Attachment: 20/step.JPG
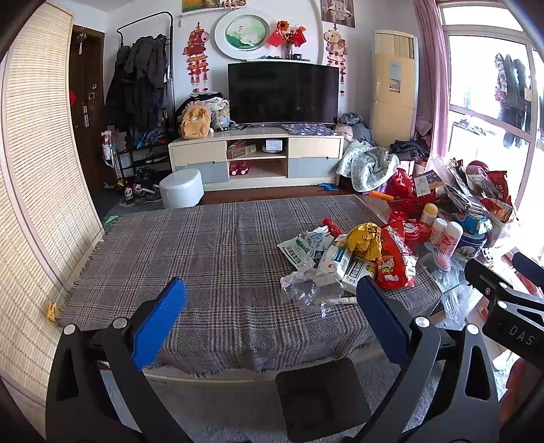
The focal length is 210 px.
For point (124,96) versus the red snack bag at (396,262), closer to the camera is the red snack bag at (396,262).
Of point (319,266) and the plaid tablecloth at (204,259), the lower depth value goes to point (319,266).
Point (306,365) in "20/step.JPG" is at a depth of 40.1 centimetres.
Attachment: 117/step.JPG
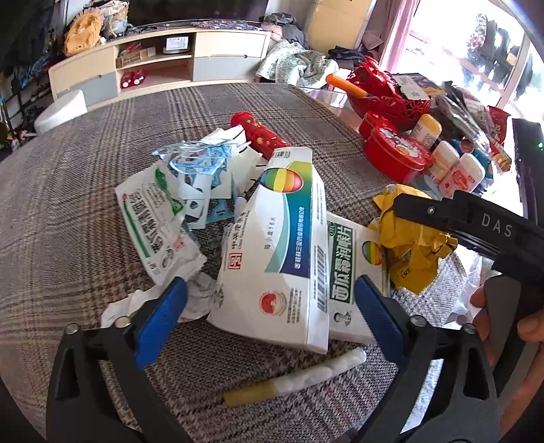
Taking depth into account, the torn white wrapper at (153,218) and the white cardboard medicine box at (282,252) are 10.7 centimetres apart.
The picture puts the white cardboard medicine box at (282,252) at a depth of 10.1 centimetres.
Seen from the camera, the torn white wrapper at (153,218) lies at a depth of 14.3 centimetres.
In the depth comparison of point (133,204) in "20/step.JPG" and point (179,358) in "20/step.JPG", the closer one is point (179,358) in "20/step.JPG".
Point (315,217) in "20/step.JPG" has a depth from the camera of 67.2 centimetres.
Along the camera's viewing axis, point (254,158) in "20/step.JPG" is 170.9 centimetres out.
